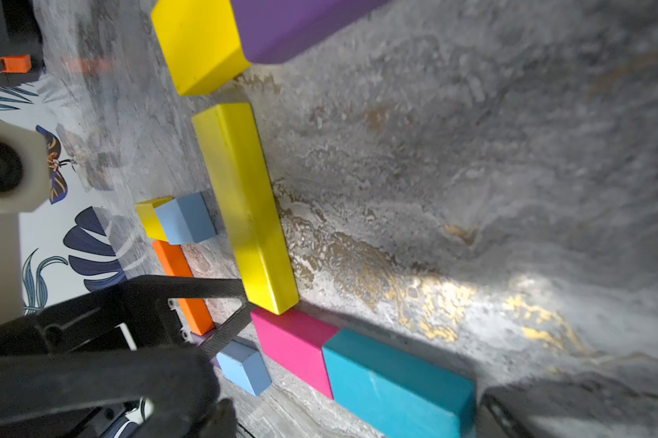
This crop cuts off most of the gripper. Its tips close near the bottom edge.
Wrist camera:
Q: How far must I push the gripper forward so the fingertips line up with the long orange block at x=171, y=255?
A: 0.166 meters
Q: How much must you move, and which ways, to put your fingers on the yellow block at x=227, y=131?
A: 0.054 meters to the left, 0.074 meters up, 0.063 meters forward
Q: Which is the closer one to the gripper tips, the magenta block at x=294, y=336 or the purple block at x=285, y=19?
A: the magenta block
Q: Lining up with the teal block at x=414, y=400 — what's the left/right and up/down move for the gripper?
A: 0.018 meters to the right, 0.003 meters up
Q: In the left-right direction, how far is the long orange block at x=171, y=255 from the fingers?
A: 0.167 meters to the left
